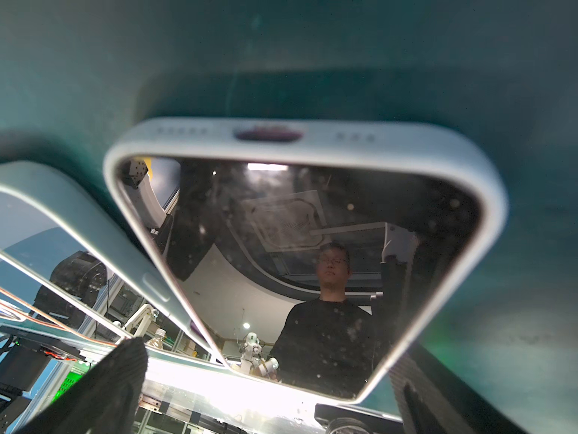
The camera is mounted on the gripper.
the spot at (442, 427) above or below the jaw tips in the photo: below
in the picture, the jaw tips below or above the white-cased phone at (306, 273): below
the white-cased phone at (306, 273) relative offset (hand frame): right 0.010m, up 0.041m and back 0.002m
